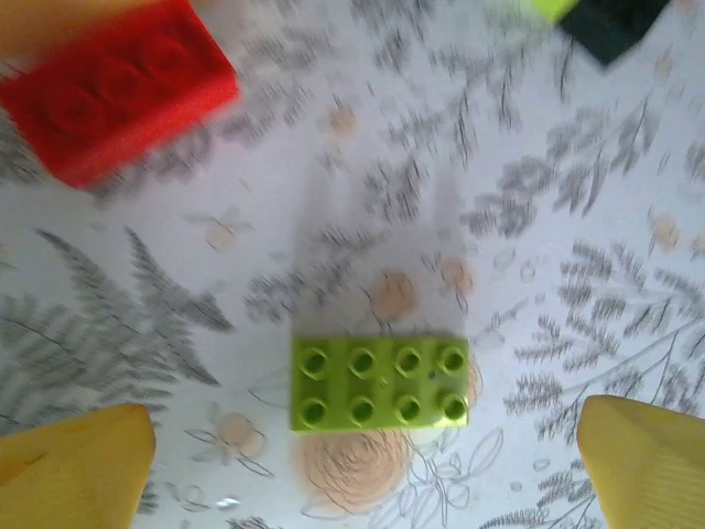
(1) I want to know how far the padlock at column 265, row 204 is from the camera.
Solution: No padlock in view
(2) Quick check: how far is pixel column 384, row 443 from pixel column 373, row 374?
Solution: 2.9cm
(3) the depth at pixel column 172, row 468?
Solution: 14.2cm
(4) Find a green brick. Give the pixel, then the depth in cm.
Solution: column 380, row 382, 14.7cm
